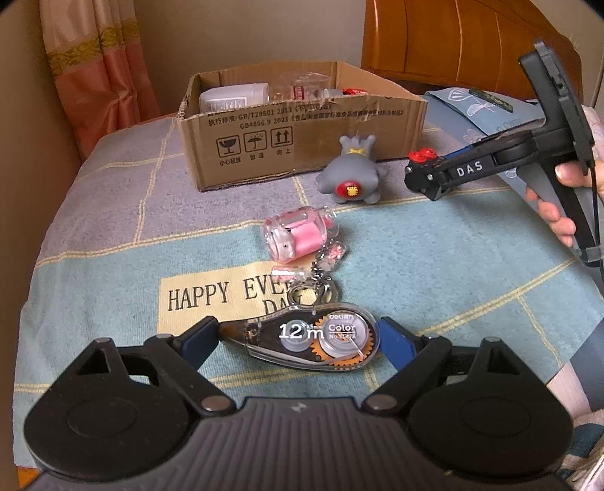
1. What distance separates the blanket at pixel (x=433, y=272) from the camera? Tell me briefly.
198 millimetres or so.
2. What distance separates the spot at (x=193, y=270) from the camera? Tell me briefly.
199 millimetres or so.
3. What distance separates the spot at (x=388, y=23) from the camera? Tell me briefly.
615 millimetres or so.
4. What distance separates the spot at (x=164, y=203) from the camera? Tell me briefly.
249 millimetres or so.
